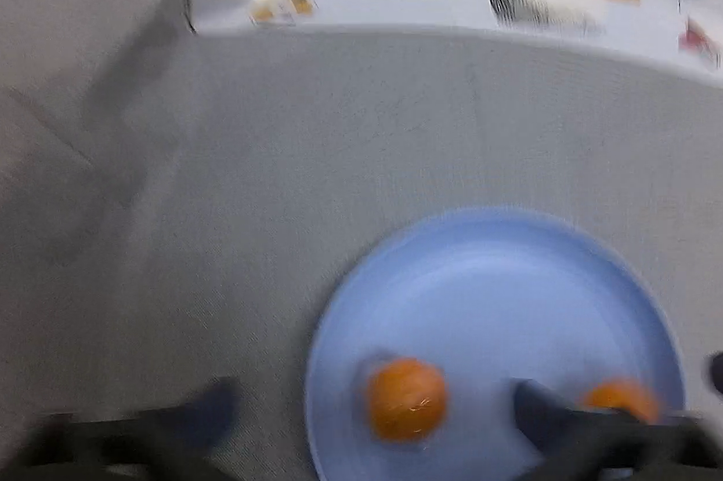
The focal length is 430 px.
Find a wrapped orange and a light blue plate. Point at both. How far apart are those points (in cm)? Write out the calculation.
Wrapped orange: at (407, 400), depth: about 17.6 cm
Light blue plate: at (505, 285), depth: about 22.2 cm
Gap across the image: about 7.3 cm
Depth gap = 22.2 - 17.6 = 4.6 cm
Total distance = sqrt(gap across the image^2 + depth gap^2) = sqrt(7.3^2 + 4.6^2) = 8.6 cm
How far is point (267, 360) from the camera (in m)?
0.211
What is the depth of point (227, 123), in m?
0.285
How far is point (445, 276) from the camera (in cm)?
22.3
